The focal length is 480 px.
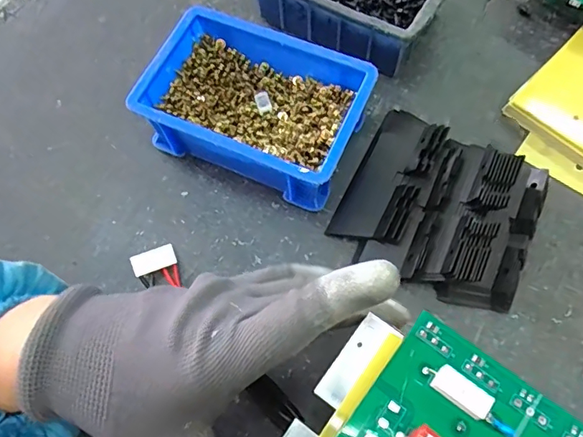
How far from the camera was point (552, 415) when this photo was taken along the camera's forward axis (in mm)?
201

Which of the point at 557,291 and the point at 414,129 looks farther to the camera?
the point at 414,129

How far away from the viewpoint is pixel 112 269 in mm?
333

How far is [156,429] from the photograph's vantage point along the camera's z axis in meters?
0.203

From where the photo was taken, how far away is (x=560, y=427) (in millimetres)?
199

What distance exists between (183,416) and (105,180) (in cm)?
22.0

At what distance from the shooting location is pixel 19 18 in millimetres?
437

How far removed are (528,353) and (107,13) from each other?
17.07 inches

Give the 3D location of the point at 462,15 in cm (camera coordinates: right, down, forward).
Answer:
(14.9, -17.8, 42.2)

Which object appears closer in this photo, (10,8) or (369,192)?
(369,192)

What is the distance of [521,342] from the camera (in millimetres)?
313

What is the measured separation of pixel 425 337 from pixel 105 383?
0.139m

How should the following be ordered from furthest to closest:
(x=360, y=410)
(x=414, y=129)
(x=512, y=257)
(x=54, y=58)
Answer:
(x=54, y=58), (x=414, y=129), (x=512, y=257), (x=360, y=410)

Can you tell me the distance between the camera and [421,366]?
0.210 meters

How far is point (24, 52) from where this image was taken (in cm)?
41.7

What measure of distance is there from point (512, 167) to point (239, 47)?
215mm

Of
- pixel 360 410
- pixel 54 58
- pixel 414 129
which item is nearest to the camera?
pixel 360 410

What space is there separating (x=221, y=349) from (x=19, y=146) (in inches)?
11.08

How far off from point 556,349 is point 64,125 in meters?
0.393

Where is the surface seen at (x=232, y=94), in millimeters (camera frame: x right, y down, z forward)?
(-44, -94, 364)

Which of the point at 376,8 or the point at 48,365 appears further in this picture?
the point at 376,8

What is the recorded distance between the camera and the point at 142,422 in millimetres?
202

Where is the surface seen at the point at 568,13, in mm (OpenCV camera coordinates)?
(237, -176, 414)
